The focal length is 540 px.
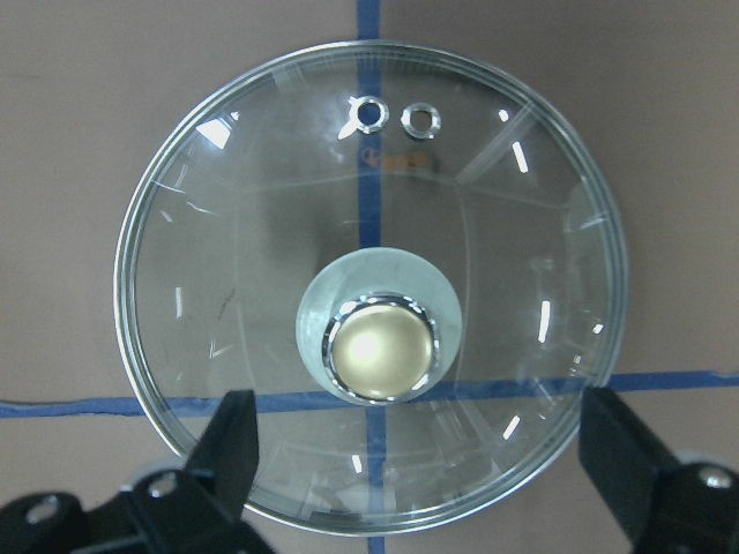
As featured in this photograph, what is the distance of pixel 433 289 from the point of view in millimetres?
198

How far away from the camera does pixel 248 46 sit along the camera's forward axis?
21.7 centimetres

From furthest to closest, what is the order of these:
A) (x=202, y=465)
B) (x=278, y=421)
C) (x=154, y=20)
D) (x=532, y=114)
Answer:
1. (x=278, y=421)
2. (x=532, y=114)
3. (x=154, y=20)
4. (x=202, y=465)

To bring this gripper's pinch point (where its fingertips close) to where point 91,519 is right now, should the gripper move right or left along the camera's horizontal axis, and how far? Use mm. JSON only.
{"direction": "left", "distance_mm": 64}

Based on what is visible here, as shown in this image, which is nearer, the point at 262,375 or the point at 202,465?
the point at 202,465

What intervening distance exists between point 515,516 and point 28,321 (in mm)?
249

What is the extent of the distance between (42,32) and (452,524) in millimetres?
286

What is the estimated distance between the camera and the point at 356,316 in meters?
0.177

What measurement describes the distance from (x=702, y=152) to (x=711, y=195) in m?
0.021

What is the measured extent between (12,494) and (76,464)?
0.111 feet

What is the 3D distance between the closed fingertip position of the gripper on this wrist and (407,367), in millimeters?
22

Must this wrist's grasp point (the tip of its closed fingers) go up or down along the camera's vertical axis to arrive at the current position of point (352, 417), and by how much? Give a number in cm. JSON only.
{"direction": "down", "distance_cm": 2.9}

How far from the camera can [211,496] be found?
0.105 m

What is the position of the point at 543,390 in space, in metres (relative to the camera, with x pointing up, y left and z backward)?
(-0.056, -0.080, -0.263)

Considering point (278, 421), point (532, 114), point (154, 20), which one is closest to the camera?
point (154, 20)

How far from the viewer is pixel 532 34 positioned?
226 mm

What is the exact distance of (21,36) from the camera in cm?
20.9

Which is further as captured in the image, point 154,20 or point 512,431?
point 512,431

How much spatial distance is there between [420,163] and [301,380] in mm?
112

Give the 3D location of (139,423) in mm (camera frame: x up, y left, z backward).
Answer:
(-68, 110, -247)

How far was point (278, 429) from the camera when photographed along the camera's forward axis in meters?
0.255

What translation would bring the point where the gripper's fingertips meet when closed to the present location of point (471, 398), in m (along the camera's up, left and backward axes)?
(-0.021, -0.033, -0.101)

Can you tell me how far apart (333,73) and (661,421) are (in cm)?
23.1

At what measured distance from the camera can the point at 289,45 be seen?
0.717 feet

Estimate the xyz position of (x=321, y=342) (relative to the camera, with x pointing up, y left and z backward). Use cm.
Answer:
(-2.3, 2.0, -18.5)

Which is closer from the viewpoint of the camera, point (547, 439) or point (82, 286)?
point (82, 286)

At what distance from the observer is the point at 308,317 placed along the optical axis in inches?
7.70
